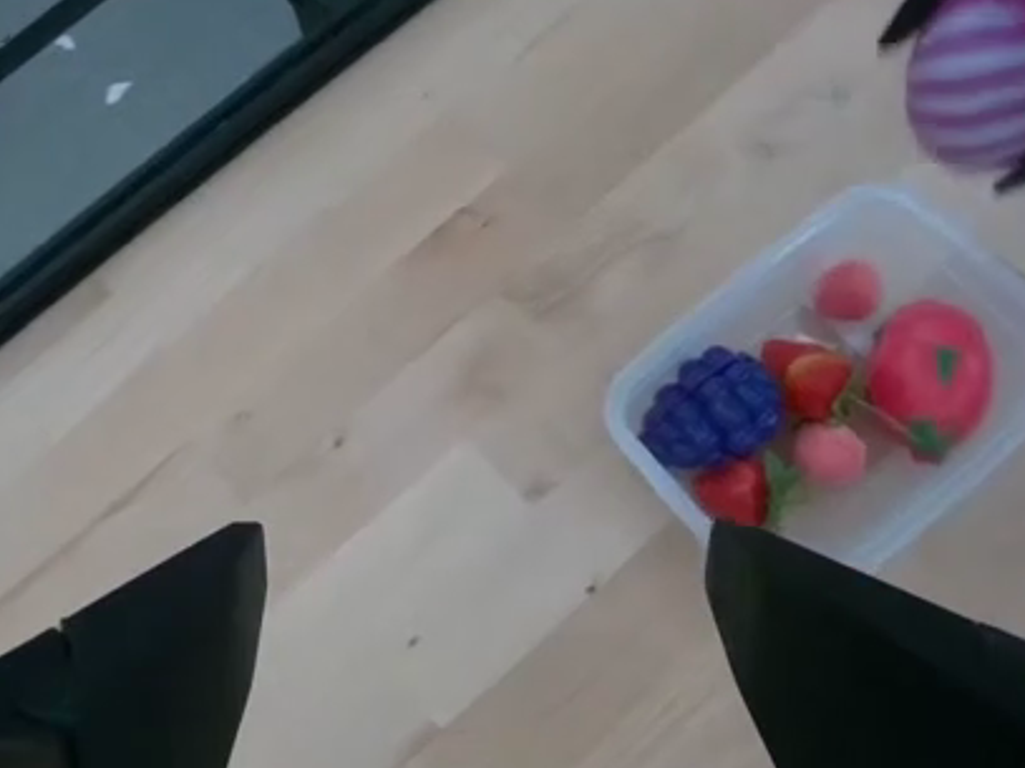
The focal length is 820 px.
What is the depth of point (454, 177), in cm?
43.6
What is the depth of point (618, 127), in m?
0.43
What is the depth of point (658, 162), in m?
0.43
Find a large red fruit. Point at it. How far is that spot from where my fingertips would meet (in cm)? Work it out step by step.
Where the fingertips would meet: at (495, 565), depth ≈ 11.0 cm
Large red fruit: at (930, 376), depth ≈ 33.2 cm
Ahead = object depth - fingertip depth = 33.2 - 11.0 = 22.2 cm
Right of the fingertips ≈ 20.0 cm
Down from the fingertips ≈ -3.8 cm
Straight-line distance = sqrt(ahead^2 + right^2 + down^2) = sqrt(22.2^2 + 20.0^2 + (-3.8)^2) = 30.1 cm
